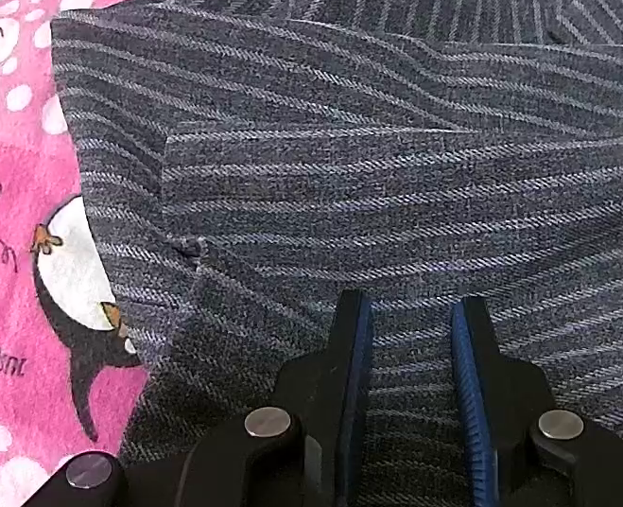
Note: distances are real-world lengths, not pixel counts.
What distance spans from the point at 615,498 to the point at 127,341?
3.98 inches

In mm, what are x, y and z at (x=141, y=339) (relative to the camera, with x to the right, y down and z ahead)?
(-35, 18, 115)

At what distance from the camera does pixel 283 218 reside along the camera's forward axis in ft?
0.385

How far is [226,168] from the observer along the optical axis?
0.117m

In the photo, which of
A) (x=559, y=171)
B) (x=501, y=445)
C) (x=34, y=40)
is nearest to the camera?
(x=501, y=445)

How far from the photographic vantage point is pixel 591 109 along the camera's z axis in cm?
13.0

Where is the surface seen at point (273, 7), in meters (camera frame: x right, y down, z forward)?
(-0.012, -0.065, 0.145)

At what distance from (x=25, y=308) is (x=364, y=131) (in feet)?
0.293

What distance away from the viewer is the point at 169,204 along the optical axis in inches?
4.70

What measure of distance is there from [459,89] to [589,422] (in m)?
0.085

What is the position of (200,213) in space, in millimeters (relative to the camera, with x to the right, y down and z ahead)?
(-23, -8, 119)

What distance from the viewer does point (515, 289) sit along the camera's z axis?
11.7cm

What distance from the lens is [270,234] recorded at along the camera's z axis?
11.9 centimetres

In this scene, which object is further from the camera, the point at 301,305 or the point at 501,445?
the point at 301,305

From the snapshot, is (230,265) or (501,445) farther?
(230,265)

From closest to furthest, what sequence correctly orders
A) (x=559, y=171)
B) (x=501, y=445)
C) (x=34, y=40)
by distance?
(x=501, y=445), (x=559, y=171), (x=34, y=40)

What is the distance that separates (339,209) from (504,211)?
3.3 centimetres

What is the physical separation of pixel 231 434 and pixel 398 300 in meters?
0.050

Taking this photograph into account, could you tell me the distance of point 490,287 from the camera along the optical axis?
0.383 feet

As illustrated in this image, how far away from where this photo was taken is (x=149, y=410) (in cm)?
10.2

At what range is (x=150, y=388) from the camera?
4.10 inches

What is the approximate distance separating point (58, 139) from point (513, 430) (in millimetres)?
135

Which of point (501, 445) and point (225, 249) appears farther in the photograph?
point (225, 249)
